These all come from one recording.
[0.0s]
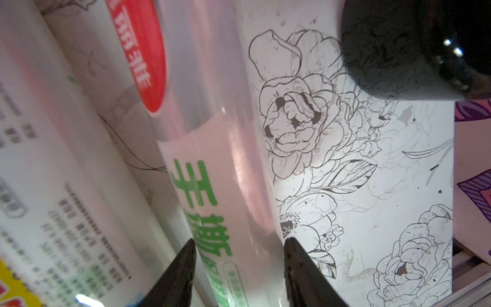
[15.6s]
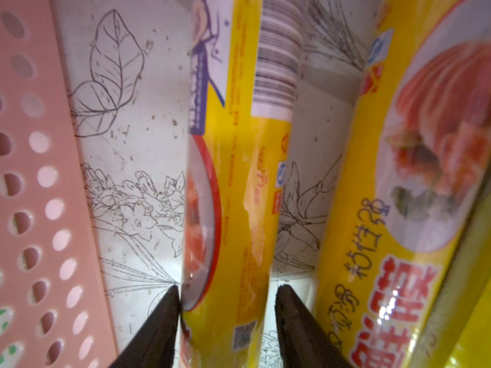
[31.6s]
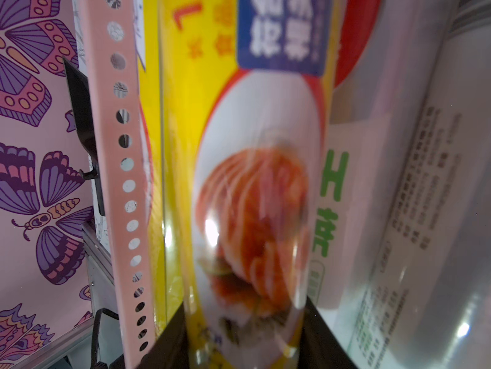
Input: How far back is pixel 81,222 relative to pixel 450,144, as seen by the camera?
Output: The distance from the camera to pixel 81,222 minus the distance to pixel 450,144 comes out to 41.4 cm.
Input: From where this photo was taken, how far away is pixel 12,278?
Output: The estimated depth of pixel 12,278 from the camera is 40.8 cm.
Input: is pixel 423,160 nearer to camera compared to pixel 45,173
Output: Yep
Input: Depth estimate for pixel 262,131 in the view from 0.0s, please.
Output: The depth of pixel 262,131 in the view from 0.0s is 11.4 cm.
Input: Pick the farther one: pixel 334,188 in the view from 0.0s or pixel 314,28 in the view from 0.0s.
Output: Of the two, pixel 334,188 in the view from 0.0s and pixel 314,28 in the view from 0.0s, the farther is pixel 334,188 in the view from 0.0s.
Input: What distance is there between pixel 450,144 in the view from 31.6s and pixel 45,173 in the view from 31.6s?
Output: Measured in 3D, the distance from pixel 450,144 in the view from 31.6s to pixel 45,173 in the view from 31.6s is 55.2 cm.
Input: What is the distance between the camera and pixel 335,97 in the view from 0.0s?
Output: The distance between the lens and pixel 335,97 in the view from 0.0s is 11.8 cm.
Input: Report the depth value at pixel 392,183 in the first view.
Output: The camera sees pixel 392,183 in the first view at a depth of 14.8 cm.
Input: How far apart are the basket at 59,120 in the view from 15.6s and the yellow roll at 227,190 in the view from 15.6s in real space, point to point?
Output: The distance from the basket at 59,120 in the view from 15.6s to the yellow roll at 227,190 in the view from 15.6s is 9.5 cm.
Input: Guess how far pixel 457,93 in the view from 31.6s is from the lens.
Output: Measured from the camera, pixel 457,93 in the view from 31.6s is 6.1 cm away.
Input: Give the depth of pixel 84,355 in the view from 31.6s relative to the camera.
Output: Along the camera's viewing axis, pixel 84,355 in the view from 31.6s is 57.4 cm out.
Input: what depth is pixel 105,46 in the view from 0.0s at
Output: The z-distance from the camera to pixel 105,46 in the view from 0.0s is 8.7 cm.
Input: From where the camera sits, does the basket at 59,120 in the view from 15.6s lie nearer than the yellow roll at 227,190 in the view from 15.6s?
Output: Nope
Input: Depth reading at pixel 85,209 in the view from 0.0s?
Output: Along the camera's viewing axis, pixel 85,209 in the view from 0.0s is 6.9 cm out.
